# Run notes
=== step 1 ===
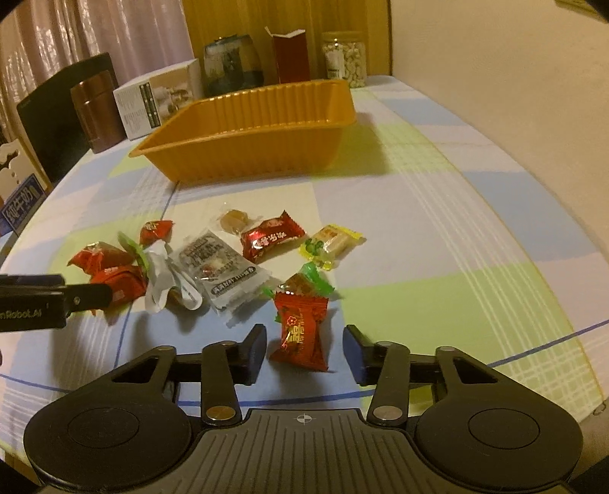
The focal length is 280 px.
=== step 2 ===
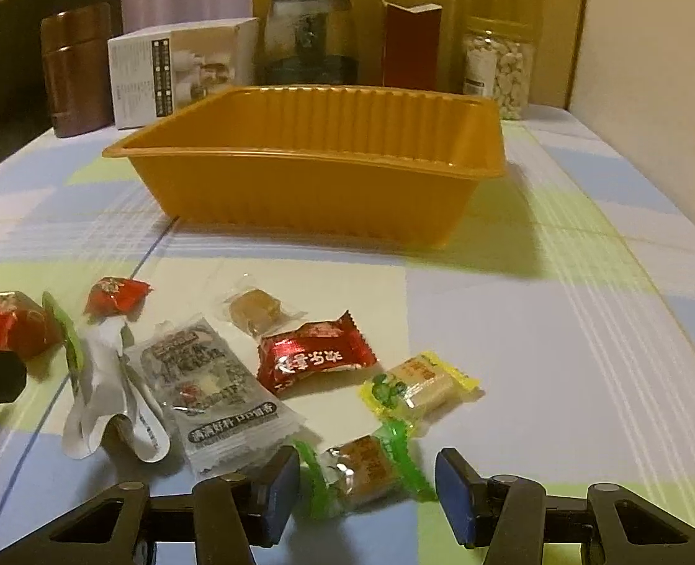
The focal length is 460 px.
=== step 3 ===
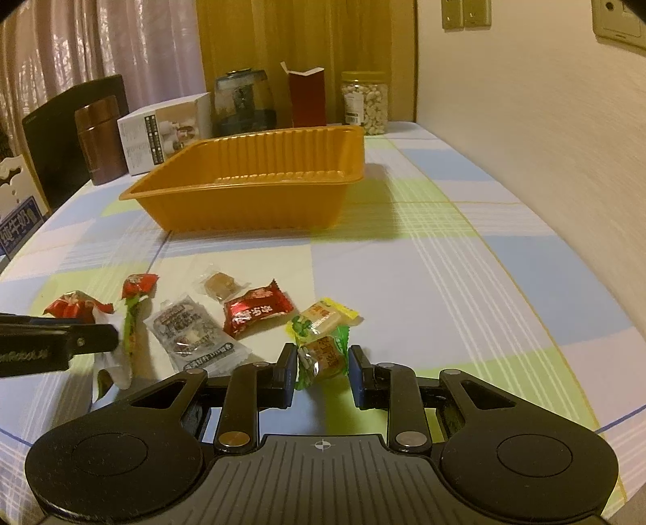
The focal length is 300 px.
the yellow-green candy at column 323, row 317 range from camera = 205 mm.
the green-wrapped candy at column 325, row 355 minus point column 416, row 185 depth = -244 mm.
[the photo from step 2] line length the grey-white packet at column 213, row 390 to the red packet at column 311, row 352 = 47 mm.
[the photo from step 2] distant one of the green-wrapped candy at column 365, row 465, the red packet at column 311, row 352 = The red packet.
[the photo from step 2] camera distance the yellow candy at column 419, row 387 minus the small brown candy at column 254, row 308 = -47 mm.
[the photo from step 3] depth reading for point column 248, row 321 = 207 mm.
